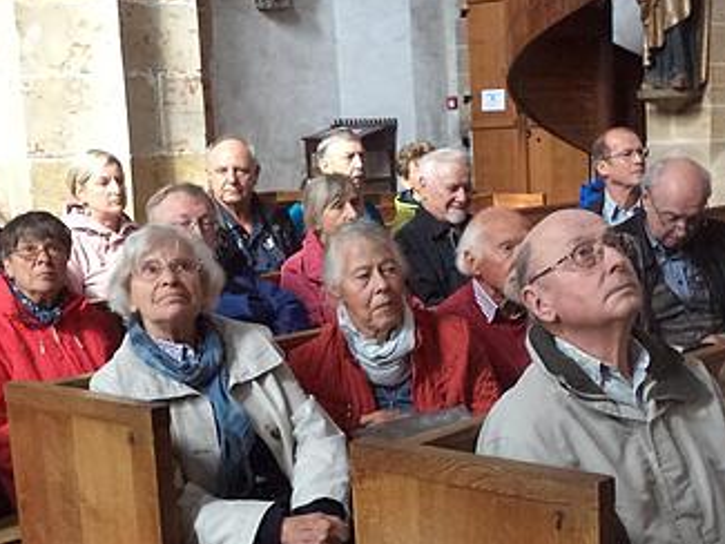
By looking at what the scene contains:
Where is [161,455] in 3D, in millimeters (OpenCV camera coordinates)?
(-315, 293, 2182)

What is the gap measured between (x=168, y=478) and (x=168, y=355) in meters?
0.39

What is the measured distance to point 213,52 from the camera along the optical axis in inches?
498

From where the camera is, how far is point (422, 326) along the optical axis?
2.98 m

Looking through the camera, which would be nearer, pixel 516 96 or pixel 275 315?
pixel 275 315

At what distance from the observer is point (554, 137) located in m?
11.5

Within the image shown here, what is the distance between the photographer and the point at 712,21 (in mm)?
8344

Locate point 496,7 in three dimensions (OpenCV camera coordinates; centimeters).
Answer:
(119, -235, 1193)

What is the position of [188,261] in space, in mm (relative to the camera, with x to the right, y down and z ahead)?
(-329, -18, 2643)

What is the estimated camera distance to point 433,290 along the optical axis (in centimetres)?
435

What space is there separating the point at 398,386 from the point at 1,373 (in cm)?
91

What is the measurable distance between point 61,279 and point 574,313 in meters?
1.54

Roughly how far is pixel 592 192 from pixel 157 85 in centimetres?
223

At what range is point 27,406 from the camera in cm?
245

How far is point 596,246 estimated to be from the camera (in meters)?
2.15

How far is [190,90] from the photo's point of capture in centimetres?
644

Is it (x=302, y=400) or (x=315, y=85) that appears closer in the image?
(x=302, y=400)

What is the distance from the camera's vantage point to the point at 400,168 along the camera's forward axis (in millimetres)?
6982

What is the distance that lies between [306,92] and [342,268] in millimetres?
10685

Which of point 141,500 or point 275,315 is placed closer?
point 141,500

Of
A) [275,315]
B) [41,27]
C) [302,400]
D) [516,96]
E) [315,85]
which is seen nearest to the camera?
[302,400]

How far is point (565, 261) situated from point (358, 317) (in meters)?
0.83

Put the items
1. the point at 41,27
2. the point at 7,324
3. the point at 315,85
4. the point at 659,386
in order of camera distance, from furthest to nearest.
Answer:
the point at 315,85
the point at 41,27
the point at 7,324
the point at 659,386
